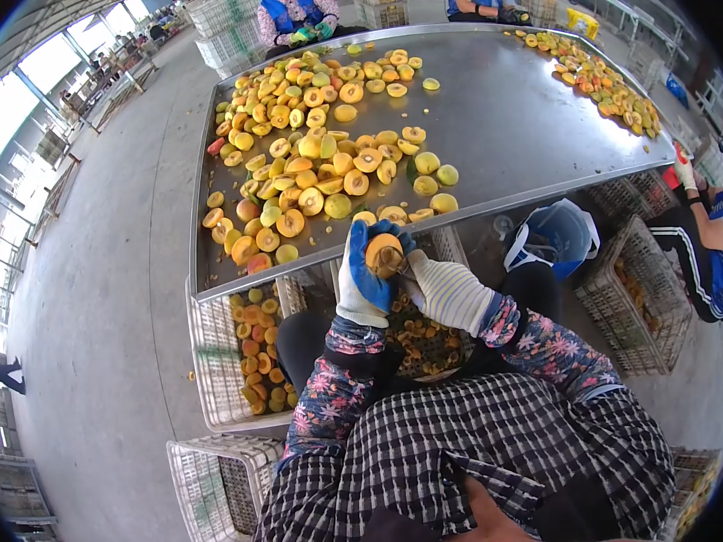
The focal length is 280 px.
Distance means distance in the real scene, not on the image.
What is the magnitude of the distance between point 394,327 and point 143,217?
5.953 ft

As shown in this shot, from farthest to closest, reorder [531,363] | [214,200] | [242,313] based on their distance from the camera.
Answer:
[242,313] > [214,200] > [531,363]

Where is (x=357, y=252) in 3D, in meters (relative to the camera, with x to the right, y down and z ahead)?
(-0.005, -0.024, 0.360)

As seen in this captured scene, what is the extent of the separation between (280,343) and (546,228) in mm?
1008

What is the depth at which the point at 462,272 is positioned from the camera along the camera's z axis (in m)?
0.374

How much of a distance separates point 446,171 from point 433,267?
371mm

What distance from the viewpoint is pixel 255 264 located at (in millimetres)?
618

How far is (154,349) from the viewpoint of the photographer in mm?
1093

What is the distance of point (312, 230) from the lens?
66.6cm

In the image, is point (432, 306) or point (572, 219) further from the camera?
point (572, 219)

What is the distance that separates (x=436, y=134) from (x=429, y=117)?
8.3 cm

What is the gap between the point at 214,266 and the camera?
0.678m

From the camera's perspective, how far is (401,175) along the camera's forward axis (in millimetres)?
688

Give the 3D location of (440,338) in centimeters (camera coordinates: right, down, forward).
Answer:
(27.4, 23.1, 91.5)

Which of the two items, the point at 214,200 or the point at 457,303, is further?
the point at 214,200

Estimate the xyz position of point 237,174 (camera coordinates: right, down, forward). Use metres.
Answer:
(-0.396, -0.314, 0.799)

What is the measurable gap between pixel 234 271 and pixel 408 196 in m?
0.477

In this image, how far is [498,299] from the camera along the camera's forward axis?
0.348 meters

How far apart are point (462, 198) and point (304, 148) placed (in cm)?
41.0

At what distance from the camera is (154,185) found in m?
1.626

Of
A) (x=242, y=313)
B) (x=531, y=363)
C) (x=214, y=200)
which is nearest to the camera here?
(x=531, y=363)

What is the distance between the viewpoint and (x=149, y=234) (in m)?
1.440
